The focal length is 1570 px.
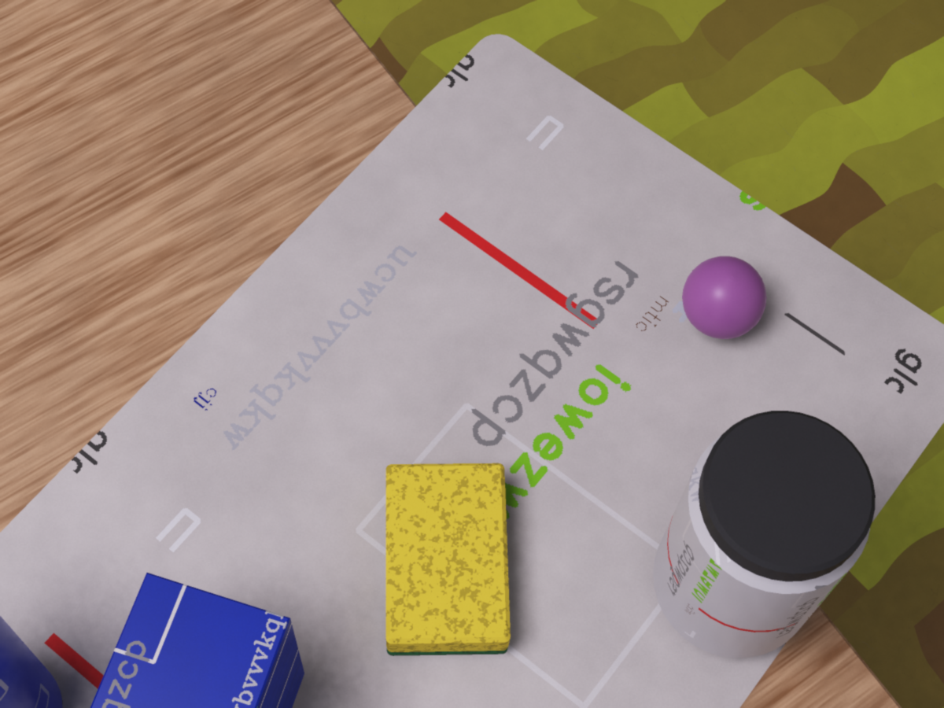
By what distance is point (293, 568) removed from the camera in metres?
0.76

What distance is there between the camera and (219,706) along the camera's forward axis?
0.63m

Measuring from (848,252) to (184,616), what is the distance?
3.674 ft

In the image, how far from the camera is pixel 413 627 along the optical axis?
28.51 inches

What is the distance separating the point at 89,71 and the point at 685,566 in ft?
1.45

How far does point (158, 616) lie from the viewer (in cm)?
64.8

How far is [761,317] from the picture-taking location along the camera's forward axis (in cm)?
80.4

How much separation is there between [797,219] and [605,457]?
912 millimetres

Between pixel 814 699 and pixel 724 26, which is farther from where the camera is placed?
pixel 724 26

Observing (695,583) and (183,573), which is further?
(183,573)

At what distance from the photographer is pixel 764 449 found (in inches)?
25.64

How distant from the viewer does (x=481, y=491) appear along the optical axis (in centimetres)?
75.4

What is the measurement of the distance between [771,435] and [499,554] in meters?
0.15

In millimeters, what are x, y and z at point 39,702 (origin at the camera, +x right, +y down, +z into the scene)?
(-188, 151, 681)

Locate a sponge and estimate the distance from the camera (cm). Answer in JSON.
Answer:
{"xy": [446, 559], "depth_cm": 73.9}

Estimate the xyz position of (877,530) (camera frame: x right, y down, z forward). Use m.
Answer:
(0.387, 0.168, 1.496)

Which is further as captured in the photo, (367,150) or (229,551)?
(367,150)

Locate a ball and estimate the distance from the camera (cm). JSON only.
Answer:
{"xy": [724, 297], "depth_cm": 78.6}

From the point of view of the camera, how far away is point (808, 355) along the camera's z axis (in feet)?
2.69
